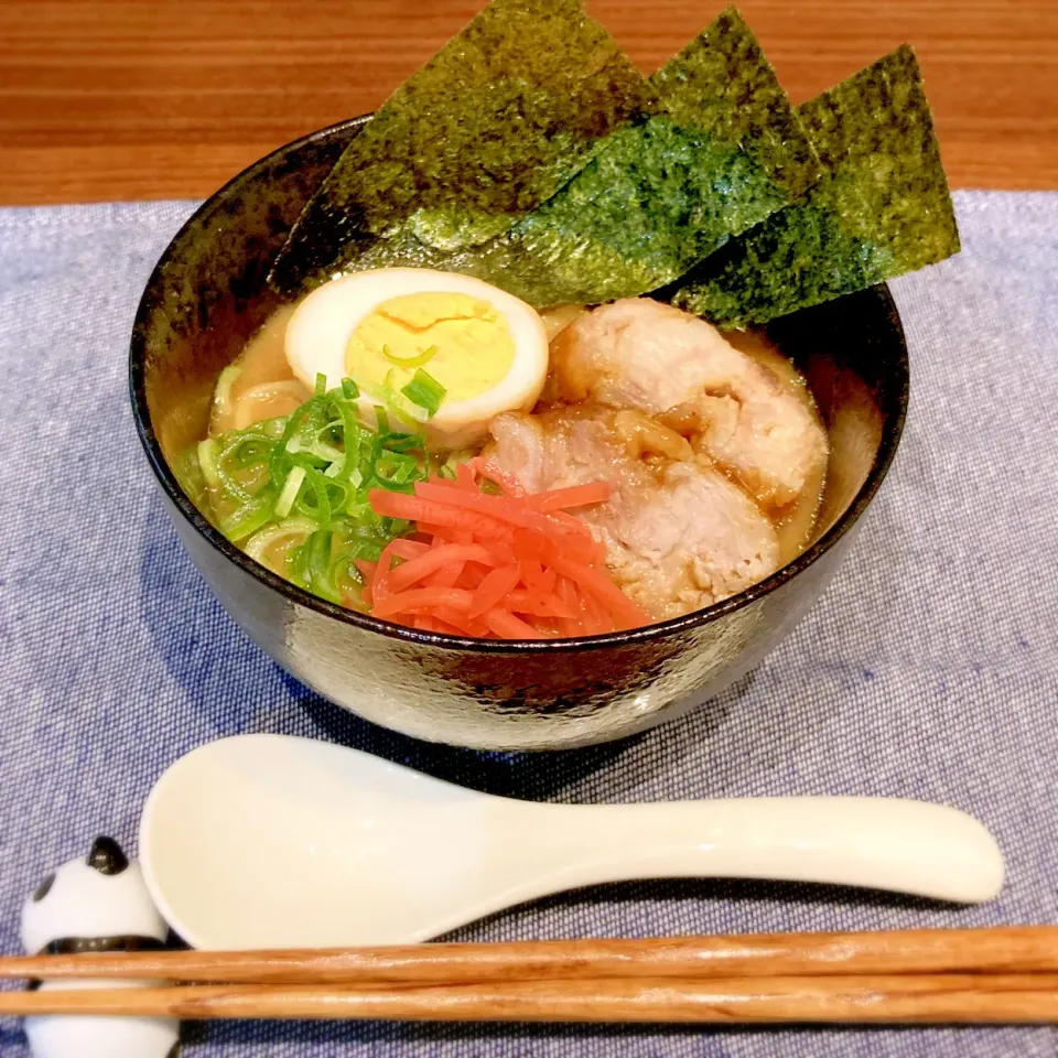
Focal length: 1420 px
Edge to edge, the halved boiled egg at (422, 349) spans 37 millimetres.
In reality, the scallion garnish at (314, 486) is 46 millimetres wide.
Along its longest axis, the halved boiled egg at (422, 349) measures 60 millimetres.
